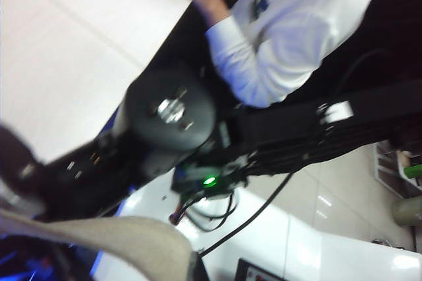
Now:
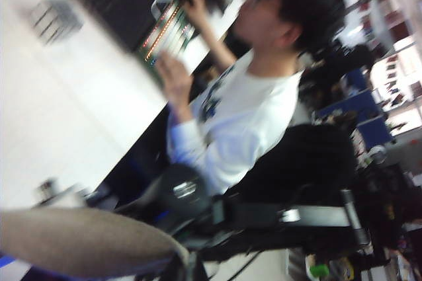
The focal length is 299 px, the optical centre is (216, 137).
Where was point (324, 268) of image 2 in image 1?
[420, 166]
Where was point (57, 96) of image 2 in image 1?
[45, 6]
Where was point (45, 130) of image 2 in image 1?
[36, 49]
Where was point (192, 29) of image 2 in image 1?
out of view
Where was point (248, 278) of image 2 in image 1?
[330, 186]
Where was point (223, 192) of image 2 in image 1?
[280, 100]
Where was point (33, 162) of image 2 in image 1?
[28, 88]
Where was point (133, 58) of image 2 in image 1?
out of view
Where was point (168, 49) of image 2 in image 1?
out of view
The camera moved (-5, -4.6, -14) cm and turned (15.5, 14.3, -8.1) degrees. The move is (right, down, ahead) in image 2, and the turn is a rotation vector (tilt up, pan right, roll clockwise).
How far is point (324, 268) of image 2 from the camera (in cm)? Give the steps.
Same point in image 1: (420, 166)
Lens distortion: small
Corrected for the turn = (420, 166) rotated by (-15.5, -14.3, 8.1) degrees = (324, 266)
Disparity in y = 266 - 268 = -2 px, too small to triangulate
Depth ~ 237.8 cm
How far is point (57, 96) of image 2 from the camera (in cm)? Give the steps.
Same point in image 1: (45, 6)
Lens distortion: small
Corrected for the turn = (45, 6) rotated by (-15.5, -14.3, 8.1) degrees = (-30, 50)
Disparity in x = -30 - 57 = -87 px
Pixels from centre = -30 - 216 = -246 px
Depth = (focal length * move right - pixels from centre * move ahead) / disparity = (299 * (-5) - (-246) * (-14)) / (-87) = (-1495 - 3444) / (-87) = -4939 / (-87) = 56.8 cm
